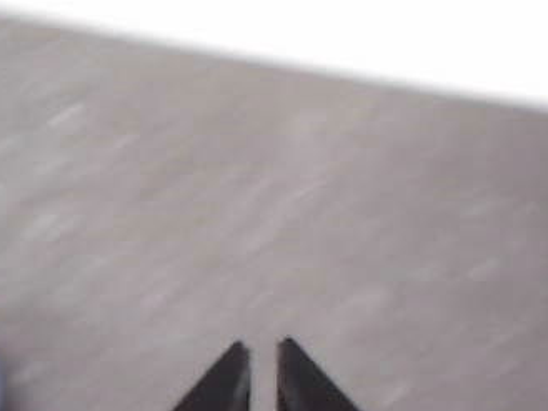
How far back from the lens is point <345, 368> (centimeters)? Approx. 44.7 cm.
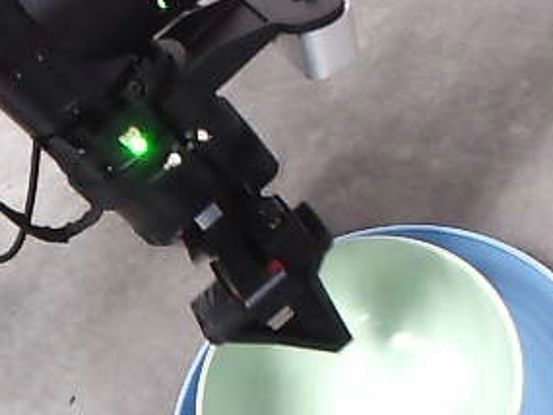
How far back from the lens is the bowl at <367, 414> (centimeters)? Approx. 39.1 cm.
